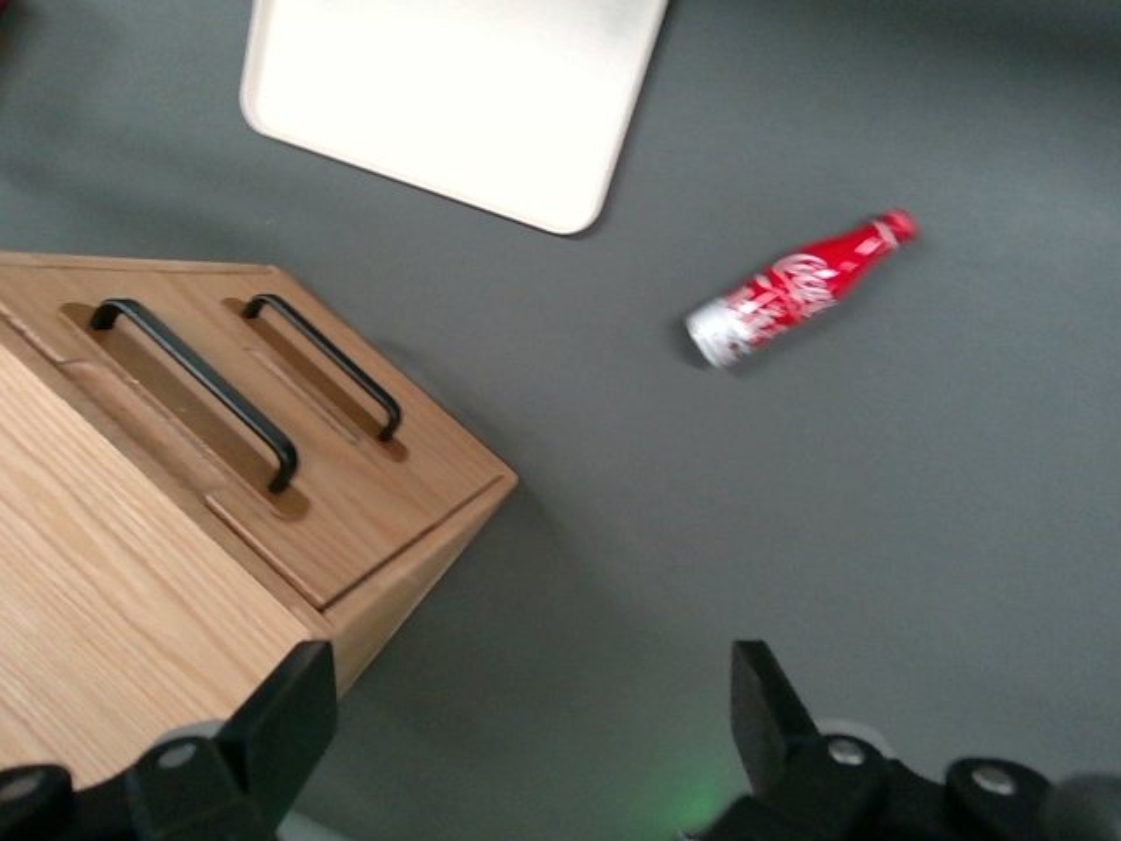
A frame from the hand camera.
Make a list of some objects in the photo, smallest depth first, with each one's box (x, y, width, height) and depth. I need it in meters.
1. wooden drawer cabinet: [0, 254, 517, 470]; 0.418 m
2. red coca-cola bottle: [687, 208, 231, 160]; 0.540 m
3. white tray: [242, 0, 425, 233]; 0.589 m

